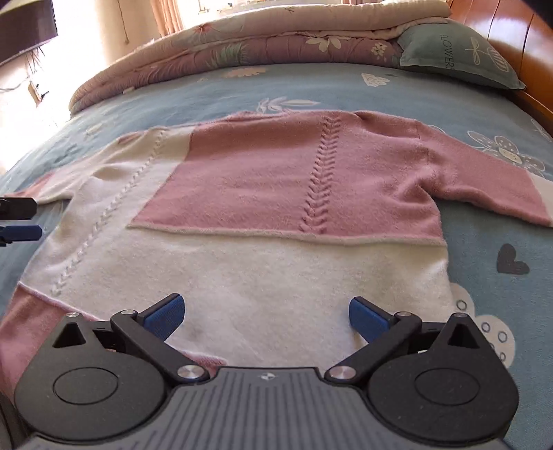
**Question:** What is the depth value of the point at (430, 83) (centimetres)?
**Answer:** 49.1 centimetres

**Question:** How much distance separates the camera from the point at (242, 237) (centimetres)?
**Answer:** 20.2 centimetres

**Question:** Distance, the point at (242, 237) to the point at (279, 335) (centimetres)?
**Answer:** 8.6 centimetres

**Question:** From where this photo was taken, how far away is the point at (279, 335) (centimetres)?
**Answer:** 14.4 centimetres

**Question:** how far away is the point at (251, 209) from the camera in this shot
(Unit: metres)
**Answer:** 0.221 metres

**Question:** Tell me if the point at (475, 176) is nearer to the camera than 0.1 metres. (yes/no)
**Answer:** no

